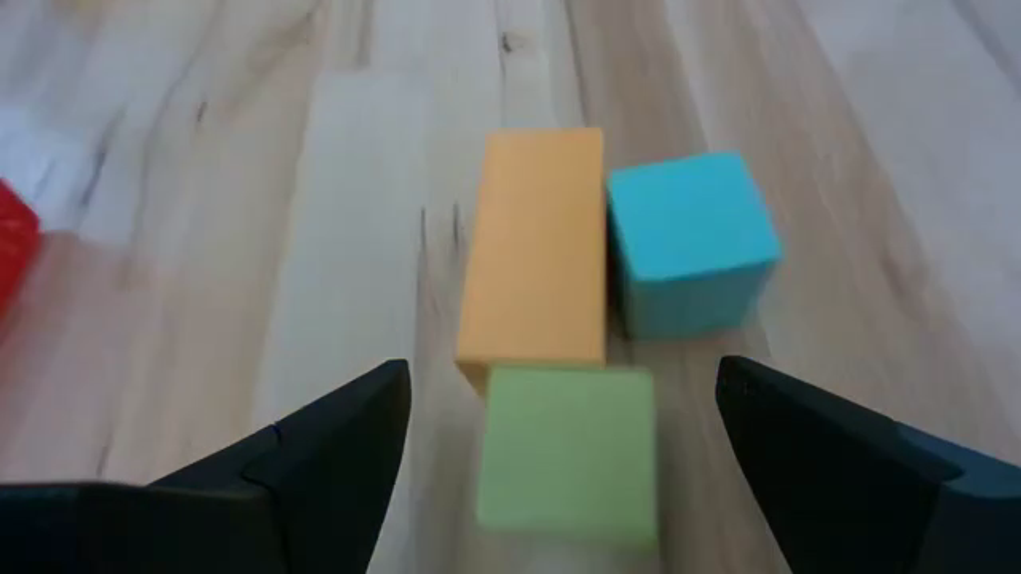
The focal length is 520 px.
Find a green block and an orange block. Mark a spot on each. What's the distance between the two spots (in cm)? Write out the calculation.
Green block: pixel (568, 452), depth ~ 8.9 cm
Orange block: pixel (533, 303), depth ~ 10.3 cm
Difference across the image ~ 2.6 cm
Depth difference = 10.3 - 8.9 = 1.4 cm
Distance = sqrt(difference across the image**2 + depth difference**2) = sqrt(2.6**2 + 1.4**2) = 3.0 cm
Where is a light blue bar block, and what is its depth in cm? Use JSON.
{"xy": [693, 225], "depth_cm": 10.6}
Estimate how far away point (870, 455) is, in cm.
6.6
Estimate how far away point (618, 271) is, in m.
0.115
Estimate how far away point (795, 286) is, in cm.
12.8
